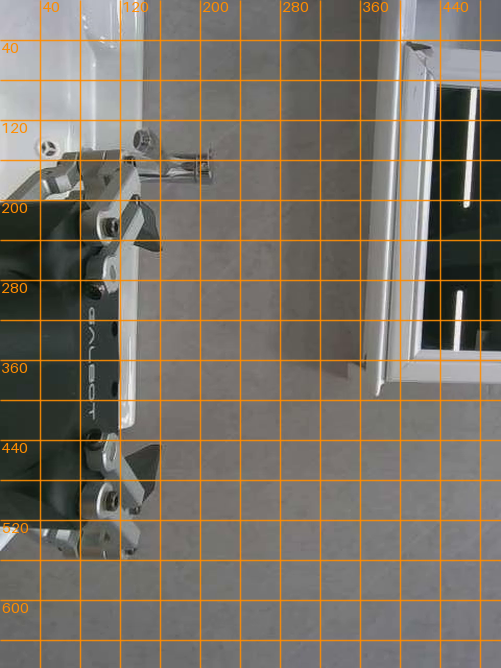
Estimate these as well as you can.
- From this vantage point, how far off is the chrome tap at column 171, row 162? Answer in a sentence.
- The chrome tap at column 171, row 162 is at a depth of 579 millimeters.
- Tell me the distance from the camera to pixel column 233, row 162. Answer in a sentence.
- From where the picture was taken, pixel column 233, row 162 is about 670 millimeters away.
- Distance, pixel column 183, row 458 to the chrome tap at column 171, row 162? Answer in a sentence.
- As the crow flies, pixel column 183, row 458 to the chrome tap at column 171, row 162 is 474 millimeters.
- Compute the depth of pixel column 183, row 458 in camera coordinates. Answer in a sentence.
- Seen from the camera, pixel column 183, row 458 lies at a depth of 697 millimeters.
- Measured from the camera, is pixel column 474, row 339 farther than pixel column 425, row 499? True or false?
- false
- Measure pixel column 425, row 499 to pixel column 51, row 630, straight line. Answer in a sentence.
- The distance separating pixel column 425, row 499 and pixel column 51, row 630 is roughly 693 millimeters.
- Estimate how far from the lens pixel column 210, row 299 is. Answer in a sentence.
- The camera is separated from pixel column 210, row 299 by 682 millimeters.
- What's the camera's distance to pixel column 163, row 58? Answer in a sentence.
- The z-distance from the camera to pixel column 163, row 58 is 653 millimeters.
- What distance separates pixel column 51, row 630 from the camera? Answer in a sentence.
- From where the picture was taken, pixel column 51, row 630 is about 698 millimeters away.
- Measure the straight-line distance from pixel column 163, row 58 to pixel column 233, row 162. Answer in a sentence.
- The 3D distance between pixel column 163, row 58 and pixel column 233, row 162 comes to 197 millimeters.
